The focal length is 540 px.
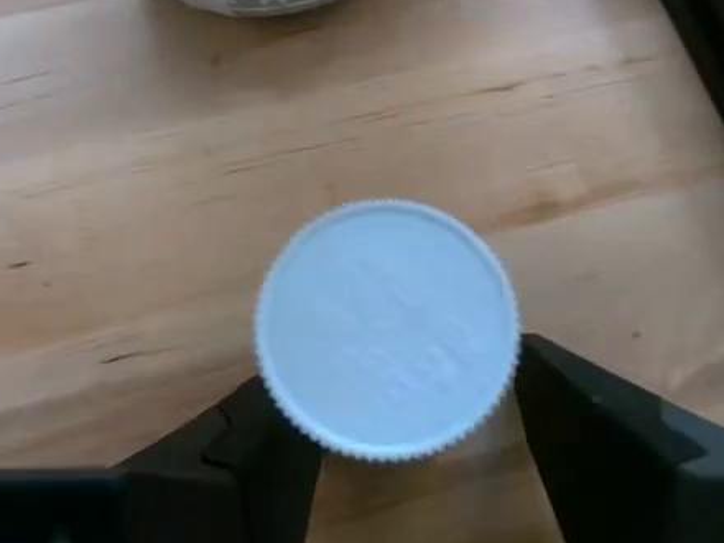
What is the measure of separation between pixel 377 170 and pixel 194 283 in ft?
0.166

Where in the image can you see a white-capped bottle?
(385, 326)

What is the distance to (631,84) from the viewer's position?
0.133 meters

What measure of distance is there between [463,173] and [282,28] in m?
0.063

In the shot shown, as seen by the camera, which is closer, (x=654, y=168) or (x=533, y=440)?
(x=533, y=440)

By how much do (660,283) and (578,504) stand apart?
6.2 centimetres

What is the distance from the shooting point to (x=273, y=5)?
0.128m

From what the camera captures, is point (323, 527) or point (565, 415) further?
point (323, 527)

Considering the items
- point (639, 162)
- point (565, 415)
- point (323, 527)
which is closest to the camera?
point (565, 415)

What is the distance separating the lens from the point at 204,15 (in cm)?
14.3

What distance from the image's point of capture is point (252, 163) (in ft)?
0.431

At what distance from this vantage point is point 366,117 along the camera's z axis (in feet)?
0.440

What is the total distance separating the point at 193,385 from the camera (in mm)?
118

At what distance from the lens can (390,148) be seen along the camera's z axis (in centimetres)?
13.1

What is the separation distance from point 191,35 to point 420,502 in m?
0.128

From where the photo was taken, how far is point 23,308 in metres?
0.123

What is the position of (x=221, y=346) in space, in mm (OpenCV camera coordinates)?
(-31, 17, 120)

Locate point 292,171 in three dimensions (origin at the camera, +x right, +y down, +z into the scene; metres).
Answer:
(-0.017, -0.024, 0.131)
